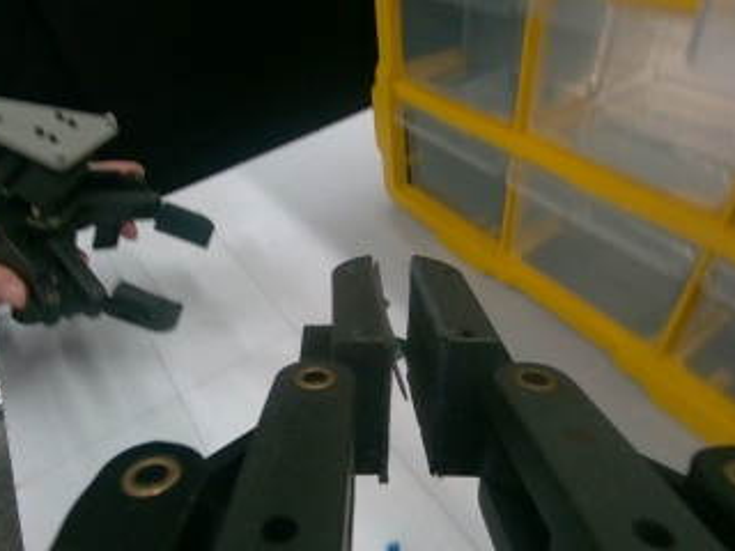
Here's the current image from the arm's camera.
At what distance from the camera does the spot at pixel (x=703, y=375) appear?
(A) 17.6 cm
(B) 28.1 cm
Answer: B
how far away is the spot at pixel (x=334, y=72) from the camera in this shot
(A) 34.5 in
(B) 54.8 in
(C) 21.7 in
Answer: B
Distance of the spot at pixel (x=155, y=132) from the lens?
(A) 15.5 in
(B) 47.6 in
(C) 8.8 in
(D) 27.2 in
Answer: B
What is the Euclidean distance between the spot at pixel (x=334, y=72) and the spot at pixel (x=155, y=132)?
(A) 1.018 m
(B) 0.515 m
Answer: B
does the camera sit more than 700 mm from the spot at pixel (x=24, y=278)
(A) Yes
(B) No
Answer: B
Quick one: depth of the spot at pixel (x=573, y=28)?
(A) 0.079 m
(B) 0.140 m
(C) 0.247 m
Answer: C
